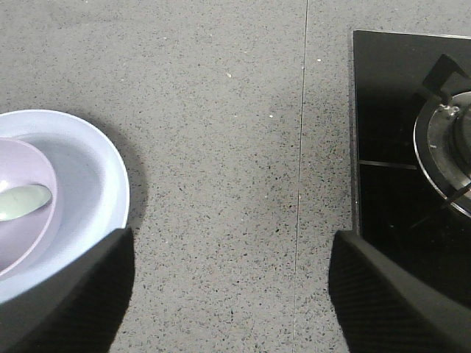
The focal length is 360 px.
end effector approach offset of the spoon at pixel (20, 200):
204 mm
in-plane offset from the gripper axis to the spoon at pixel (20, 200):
196 mm left, then 80 mm down
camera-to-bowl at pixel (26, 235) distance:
347 mm
